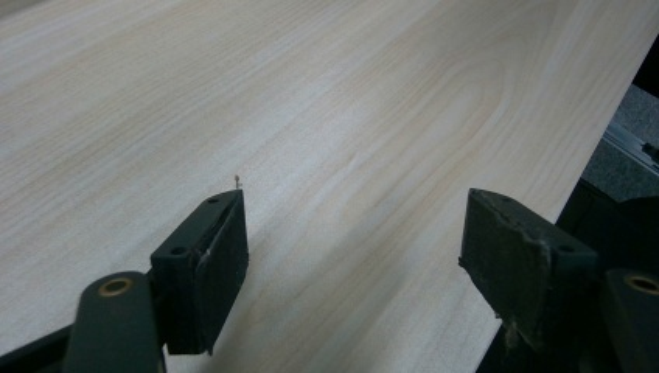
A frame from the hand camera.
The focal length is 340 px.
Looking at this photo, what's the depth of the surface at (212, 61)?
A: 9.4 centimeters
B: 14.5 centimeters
B: 14.5 centimeters
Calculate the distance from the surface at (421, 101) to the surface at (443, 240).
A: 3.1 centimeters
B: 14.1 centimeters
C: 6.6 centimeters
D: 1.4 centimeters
C: 6.6 centimeters
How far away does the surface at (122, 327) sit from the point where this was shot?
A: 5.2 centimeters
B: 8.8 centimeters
A: 5.2 centimeters
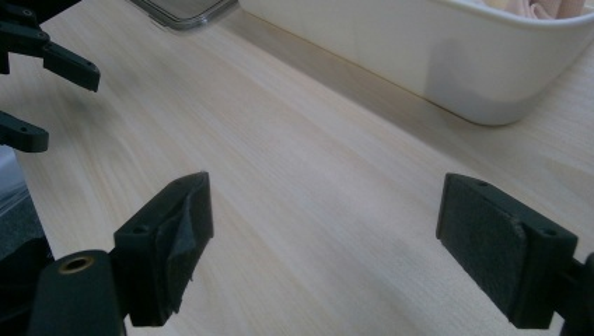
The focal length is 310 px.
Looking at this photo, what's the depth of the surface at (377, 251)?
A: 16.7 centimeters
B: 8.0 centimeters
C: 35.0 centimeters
A: 16.7 centimeters
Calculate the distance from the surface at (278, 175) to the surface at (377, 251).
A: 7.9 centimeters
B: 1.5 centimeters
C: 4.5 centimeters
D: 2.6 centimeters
A: 7.9 centimeters
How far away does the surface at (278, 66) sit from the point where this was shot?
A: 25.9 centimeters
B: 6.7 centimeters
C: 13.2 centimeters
A: 25.9 centimeters
